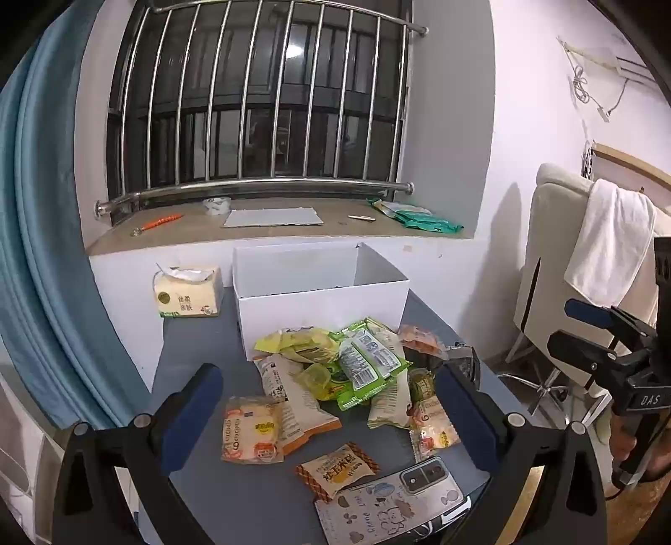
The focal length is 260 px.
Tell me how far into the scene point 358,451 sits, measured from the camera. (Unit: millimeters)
271 mm

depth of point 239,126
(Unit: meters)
0.773 m

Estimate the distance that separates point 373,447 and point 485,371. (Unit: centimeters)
27.5 cm

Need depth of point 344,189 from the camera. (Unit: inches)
44.7 in

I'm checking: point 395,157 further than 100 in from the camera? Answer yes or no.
no

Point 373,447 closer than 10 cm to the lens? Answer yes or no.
no

